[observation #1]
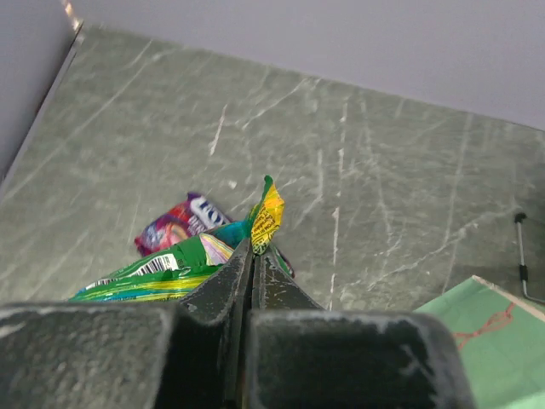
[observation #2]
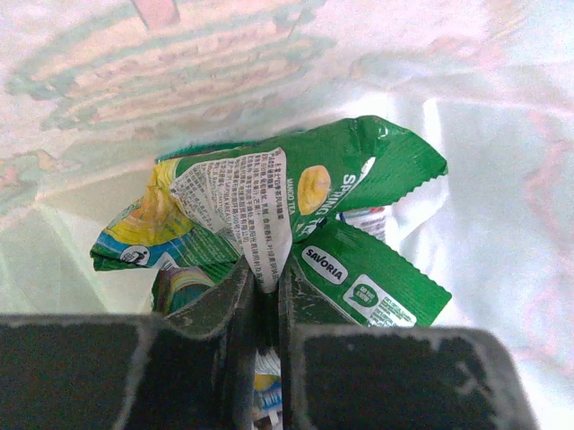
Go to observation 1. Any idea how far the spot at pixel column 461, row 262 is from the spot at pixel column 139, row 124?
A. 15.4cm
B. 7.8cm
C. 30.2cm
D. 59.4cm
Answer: D. 59.4cm
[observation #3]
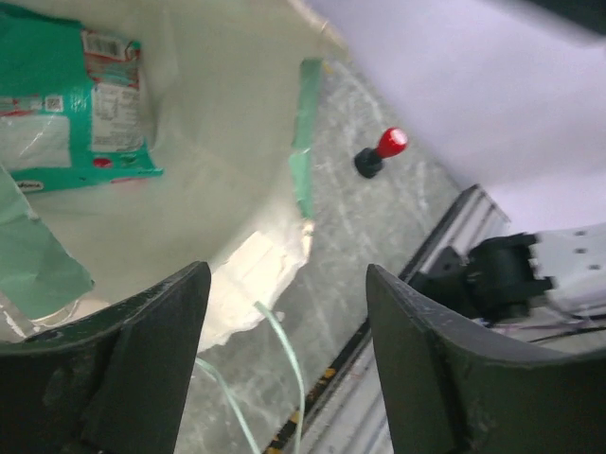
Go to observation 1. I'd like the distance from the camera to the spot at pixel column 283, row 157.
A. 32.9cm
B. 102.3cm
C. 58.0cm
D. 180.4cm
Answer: C. 58.0cm
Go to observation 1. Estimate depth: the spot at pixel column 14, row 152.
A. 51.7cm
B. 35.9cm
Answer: A. 51.7cm
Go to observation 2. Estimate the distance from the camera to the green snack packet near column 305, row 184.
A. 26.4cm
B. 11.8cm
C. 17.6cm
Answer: B. 11.8cm
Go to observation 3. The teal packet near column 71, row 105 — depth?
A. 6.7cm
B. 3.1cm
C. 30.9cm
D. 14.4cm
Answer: C. 30.9cm
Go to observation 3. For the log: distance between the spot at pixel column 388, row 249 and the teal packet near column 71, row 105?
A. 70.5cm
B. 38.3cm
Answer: B. 38.3cm
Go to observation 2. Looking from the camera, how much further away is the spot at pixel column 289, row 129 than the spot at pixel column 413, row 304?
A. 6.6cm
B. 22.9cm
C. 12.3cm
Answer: C. 12.3cm
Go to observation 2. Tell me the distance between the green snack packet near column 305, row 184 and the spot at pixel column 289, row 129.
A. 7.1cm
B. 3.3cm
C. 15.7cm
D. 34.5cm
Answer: C. 15.7cm
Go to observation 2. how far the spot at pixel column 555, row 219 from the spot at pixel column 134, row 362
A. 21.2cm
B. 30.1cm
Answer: B. 30.1cm
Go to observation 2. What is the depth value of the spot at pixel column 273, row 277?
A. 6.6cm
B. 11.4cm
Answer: B. 11.4cm
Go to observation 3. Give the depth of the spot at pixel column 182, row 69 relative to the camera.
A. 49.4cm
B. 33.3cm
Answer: B. 33.3cm
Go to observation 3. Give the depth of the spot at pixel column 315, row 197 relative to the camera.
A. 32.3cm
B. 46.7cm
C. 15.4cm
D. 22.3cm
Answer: B. 46.7cm
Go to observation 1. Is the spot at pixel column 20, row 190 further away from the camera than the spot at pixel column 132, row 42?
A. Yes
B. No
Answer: B. No
